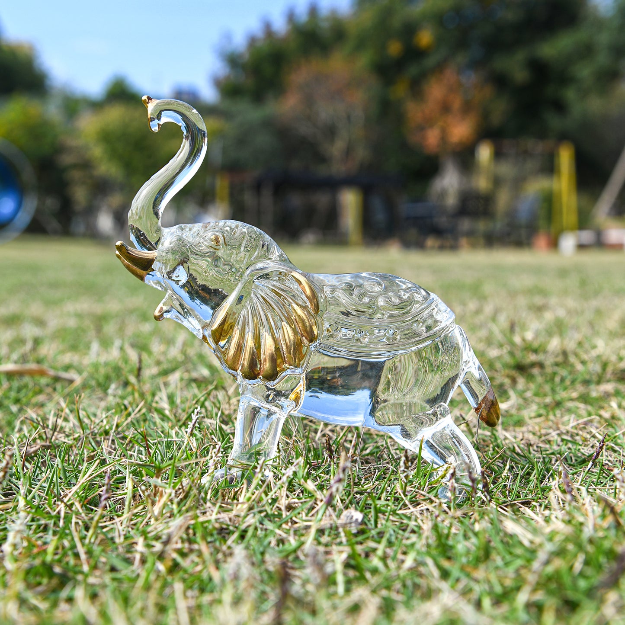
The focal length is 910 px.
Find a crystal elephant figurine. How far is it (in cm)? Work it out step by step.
Pixel: (303, 327)
Endpoints: (132, 206), (479, 462)
Size in pixels = sqrt((479 - 132)**2 + (462 - 206)**2) = 431 px
Physical size ~ 13.5 cm
Distance from the camera = focal length * physical size / size in pixels = 910 * 13.5 / 431 = 28.5 cm
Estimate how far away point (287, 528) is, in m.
0.269
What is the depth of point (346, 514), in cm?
27.4
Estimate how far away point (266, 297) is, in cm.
28.1
